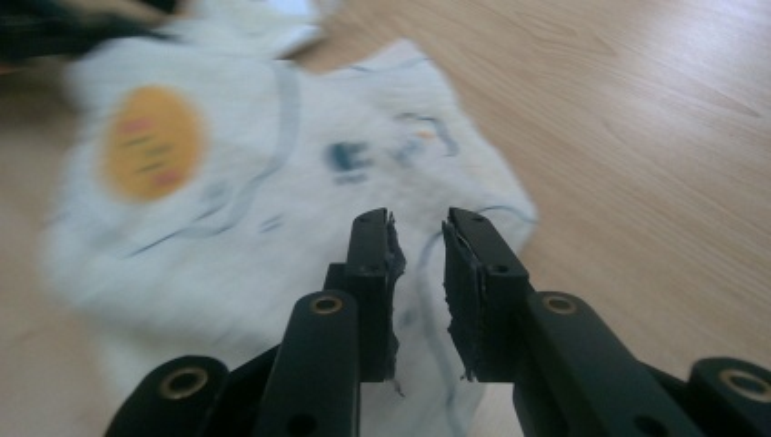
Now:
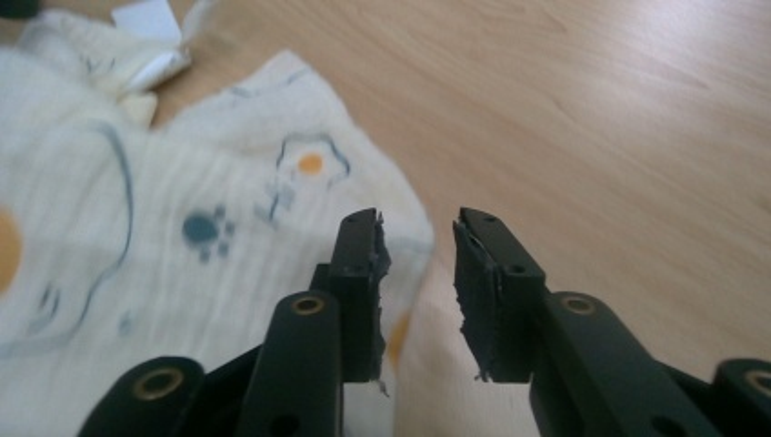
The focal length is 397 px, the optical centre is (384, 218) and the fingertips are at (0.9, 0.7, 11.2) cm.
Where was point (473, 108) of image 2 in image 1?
[525, 126]
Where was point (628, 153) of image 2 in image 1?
[677, 177]
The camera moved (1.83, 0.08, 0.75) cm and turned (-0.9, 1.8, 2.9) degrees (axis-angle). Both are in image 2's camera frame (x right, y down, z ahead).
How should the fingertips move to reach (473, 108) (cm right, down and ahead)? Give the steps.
In image 1: (525, 126)
Lens distortion: small
Without the rotation = (525, 126) rotated by (0.9, -1.8, -2.9) degrees = (507, 114)
Disparity in x = 507 − 473 = 34 px
Pixels from centre = 507 − 384 = 123 px
Depth = (focal length × move right − pixels from centre × move ahead) ÷ disparity = (397 × 1.83 − 123 × 0.75) ÷ 34 = (726.51 − 92.25) ÷ 34 = 634.26 ÷ 34 = 18.7 cm
Right of the camera = (x − centre x) × depth ÷ focal length = (473 − 384) × 18.7 ÷ 397 = 4.2 cm
Down from the camera = (y − centre y) × depth ÷ focal length = (108 − 218) × 18.7 ÷ 397 = -5.2 cm
From the fingertips = (right, down, depth) − fingertips = (4.2, -5.2, 18.7) − (0.9, 0.7, 11.2) = (3.3, -5.9, 7.5) cm
Is that point where the fingertips would close? no
